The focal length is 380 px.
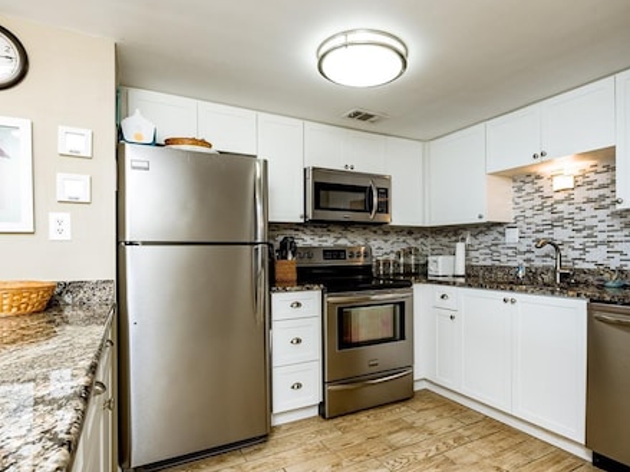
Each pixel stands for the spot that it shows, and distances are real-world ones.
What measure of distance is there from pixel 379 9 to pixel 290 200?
1.52 meters

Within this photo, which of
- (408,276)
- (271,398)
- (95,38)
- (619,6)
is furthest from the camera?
(408,276)

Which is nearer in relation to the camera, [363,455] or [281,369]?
[363,455]

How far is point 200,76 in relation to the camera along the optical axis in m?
2.35

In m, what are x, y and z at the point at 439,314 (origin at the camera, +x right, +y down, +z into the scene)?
(0.97, 0.61, 2.82)

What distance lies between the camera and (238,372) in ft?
7.16

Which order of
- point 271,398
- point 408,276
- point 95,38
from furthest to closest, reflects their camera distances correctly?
point 408,276
point 271,398
point 95,38

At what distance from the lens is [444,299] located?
278 cm

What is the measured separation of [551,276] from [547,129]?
102cm

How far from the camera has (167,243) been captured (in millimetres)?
2040

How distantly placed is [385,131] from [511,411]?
2.32m

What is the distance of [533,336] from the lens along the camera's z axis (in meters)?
2.12

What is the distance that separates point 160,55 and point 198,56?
201mm

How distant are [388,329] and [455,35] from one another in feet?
6.31

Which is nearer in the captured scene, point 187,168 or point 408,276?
point 187,168

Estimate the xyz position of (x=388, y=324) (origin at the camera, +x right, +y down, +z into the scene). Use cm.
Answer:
(56, 67, 278)

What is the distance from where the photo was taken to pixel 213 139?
2710 millimetres

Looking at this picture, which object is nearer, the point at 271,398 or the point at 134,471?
the point at 134,471

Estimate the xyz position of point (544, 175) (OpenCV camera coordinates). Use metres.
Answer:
(1.74, -0.45, 2.74)

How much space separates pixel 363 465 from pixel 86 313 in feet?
4.97

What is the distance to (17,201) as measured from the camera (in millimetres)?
1776

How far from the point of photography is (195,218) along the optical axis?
82.6 inches

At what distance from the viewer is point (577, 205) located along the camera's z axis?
8.24 feet
